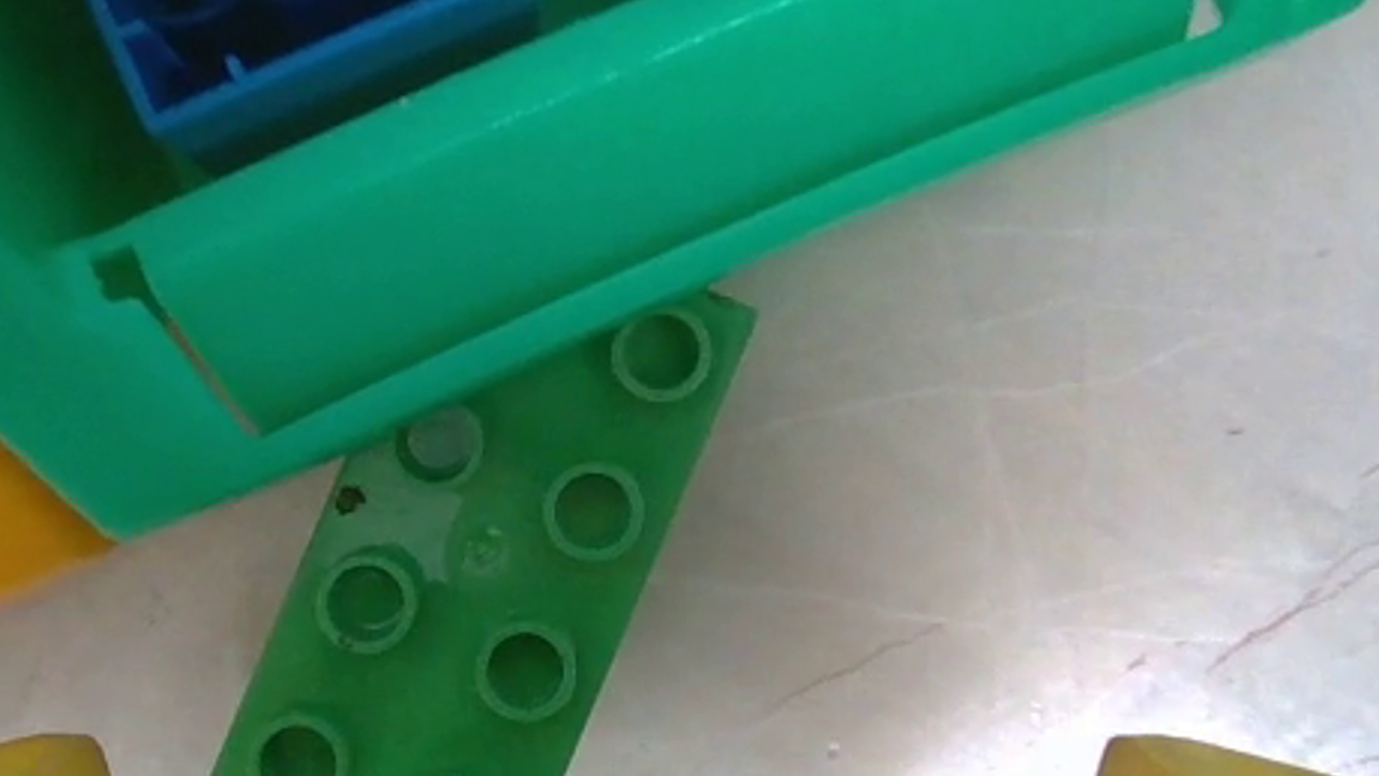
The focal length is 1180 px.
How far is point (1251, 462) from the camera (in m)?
0.13
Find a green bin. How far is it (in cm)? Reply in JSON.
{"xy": [702, 145], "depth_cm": 9.4}
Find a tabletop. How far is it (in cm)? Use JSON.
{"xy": [1155, 474], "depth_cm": 13.4}
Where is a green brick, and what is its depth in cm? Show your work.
Pixel: (493, 609)
Opposite edges: (334, 487), (629, 613)
Apparent size = sqrt((629 - 334)^2 + (613 - 487)^2) = 321 px
True size: about 3.3 cm
Depth = focal length * true size / apparent size = 1180 * 3.3 / 321 = 12.1 cm
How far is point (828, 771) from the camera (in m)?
0.13
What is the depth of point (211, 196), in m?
0.09
